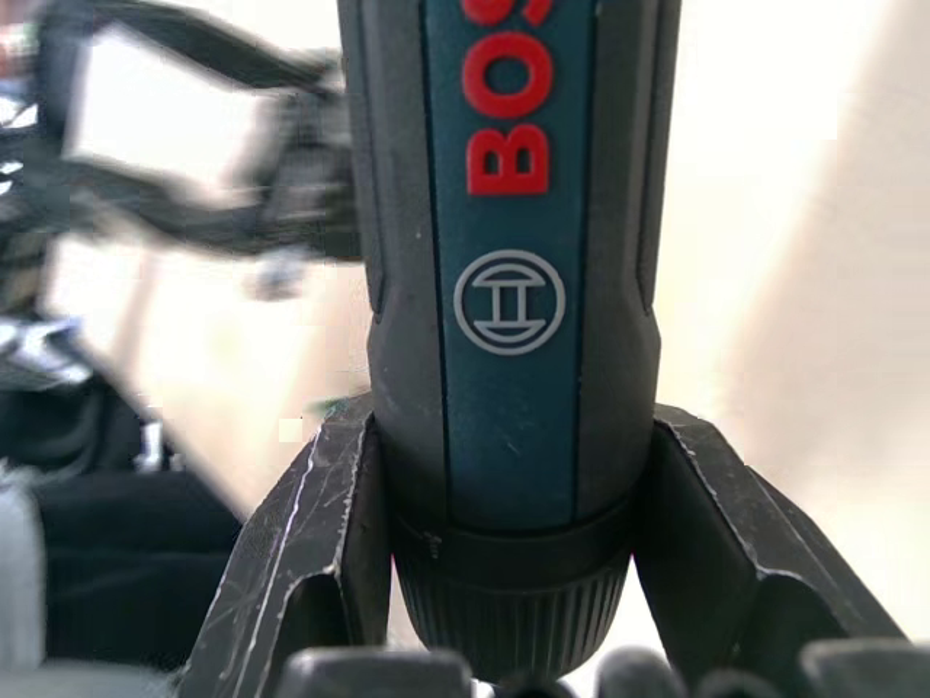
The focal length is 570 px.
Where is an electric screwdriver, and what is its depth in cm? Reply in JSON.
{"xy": [512, 117], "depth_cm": 5.5}
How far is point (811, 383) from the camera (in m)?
0.131
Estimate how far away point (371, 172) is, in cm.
6.2
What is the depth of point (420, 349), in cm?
6.3
